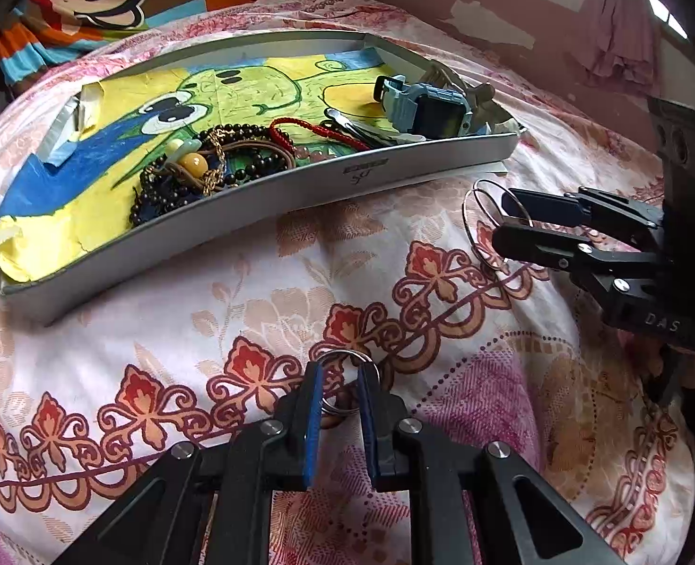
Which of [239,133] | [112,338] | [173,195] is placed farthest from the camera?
[239,133]

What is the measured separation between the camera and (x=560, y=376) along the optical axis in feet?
0.366

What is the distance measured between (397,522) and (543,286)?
14.0cm

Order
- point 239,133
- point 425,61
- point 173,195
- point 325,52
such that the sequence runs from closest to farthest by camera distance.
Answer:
point 173,195 → point 239,133 → point 425,61 → point 325,52

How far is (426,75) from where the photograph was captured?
185 millimetres

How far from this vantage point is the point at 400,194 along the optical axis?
15.5 cm

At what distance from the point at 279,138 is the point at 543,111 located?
47.0 centimetres

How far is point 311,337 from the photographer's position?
0.429 feet

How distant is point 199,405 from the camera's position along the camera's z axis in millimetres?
96

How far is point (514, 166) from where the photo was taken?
8.04 inches

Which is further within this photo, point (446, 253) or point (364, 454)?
point (446, 253)

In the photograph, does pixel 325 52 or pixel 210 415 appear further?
pixel 325 52

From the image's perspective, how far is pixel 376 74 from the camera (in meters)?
0.251

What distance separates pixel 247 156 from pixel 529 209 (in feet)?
0.571

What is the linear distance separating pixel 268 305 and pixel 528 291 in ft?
0.437

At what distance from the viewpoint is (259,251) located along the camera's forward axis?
144mm

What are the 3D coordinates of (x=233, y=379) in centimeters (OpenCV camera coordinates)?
(-4.7, 4.0, 10.8)

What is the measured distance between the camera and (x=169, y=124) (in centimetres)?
16.3

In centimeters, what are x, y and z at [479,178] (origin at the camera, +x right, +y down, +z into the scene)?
(8.9, -7.1, 17.5)

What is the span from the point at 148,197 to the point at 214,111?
0.339 ft

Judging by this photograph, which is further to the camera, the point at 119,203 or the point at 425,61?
the point at 425,61

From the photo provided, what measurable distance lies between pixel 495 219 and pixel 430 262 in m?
0.065

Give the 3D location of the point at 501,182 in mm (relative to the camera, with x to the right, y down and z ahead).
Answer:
(113, -74, 183)
